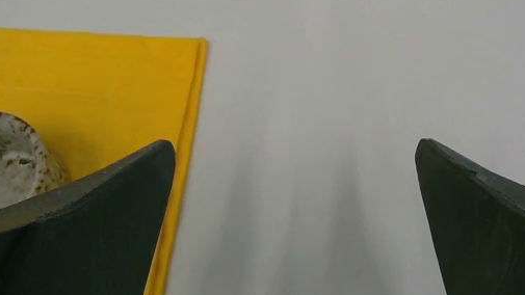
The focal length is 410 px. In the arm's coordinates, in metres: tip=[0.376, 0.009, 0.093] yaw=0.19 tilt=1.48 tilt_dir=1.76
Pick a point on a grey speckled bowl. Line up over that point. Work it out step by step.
Grey speckled bowl: pixel (16, 167)
Spot straight below the gripper: (291, 218)
Error right in the picture ~ -0.146 m
Error up in the picture ~ 0.022 m
Picture right, in the arm's axes = (cos(yaw), sin(yaw)) = (cos(0.19), sin(0.19)) = (0.982, 0.189)
Picture up, in the arm's axes = (-sin(yaw), cos(yaw)) = (-0.189, 0.982)
Move = error right * picture right + error up * picture up = -0.146 * (0.982, 0.189) + 0.022 * (-0.189, 0.982) = (-0.148, -0.006) m
Target = tip + move = (0.376, 0.009) + (-0.148, -0.006) = (0.228, 0.003) m
Length of the move = sqrt((-0.148)**2 + (-0.006)**2) = 0.148 m
Already lined up (within 0.02 m)? 0.148 >= 0.02, so no
